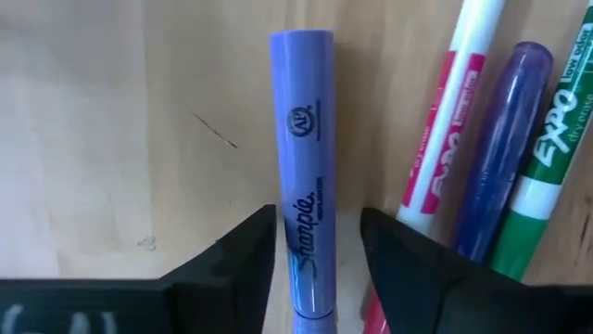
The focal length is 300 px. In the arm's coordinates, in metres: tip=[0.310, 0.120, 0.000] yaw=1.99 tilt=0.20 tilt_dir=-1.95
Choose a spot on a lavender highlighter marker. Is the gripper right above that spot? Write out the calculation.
Lavender highlighter marker: pixel (304, 158)
Where the gripper would land: (326, 222)
Offset right in the image ≈ -0.004 m
Offset up in the image ≈ 0.028 m
Image right, in the arm's axes = (cos(yaw), sin(yaw)) = (cos(1.99), sin(1.99)) = (-0.407, 0.913)
Image up, in the arm's axes = (-sin(yaw), cos(yaw)) = (-0.913, -0.407)
Move = offset right × image right + offset up × image up = -0.004 × (-0.407, 0.913) + 0.028 × (-0.913, -0.407) = (-0.024, -0.015) m
Goal = tip + move = (0.310, 0.120) + (-0.024, -0.015) = (0.286, 0.105) m
Length of the move = √((-0.024)² + (-0.015)²) = 0.028 m
Lined up (within 0.02 m)? 0.028 ≥ 0.02, so no
